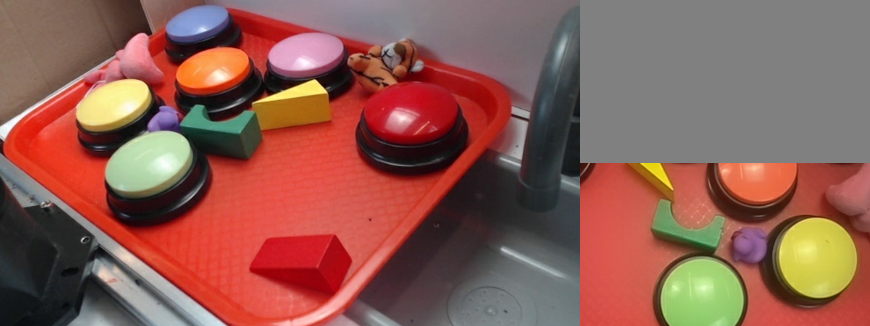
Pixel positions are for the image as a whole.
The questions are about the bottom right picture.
Query: Checking: how far is the small purple toy at (750, 243) from my camera right now?
Result: ~27.0 cm
Query: open gripper how much for the small purple toy at (750, 243)?
Result: ~3.1 cm
Query: How much distance separates the camera from the dark green block at (685, 235)?
Result: ~26.7 cm
Query: What is the Euclidean distance between the green button at (699, 299) and the small purple toy at (750, 243)?
Result: ~6.6 cm
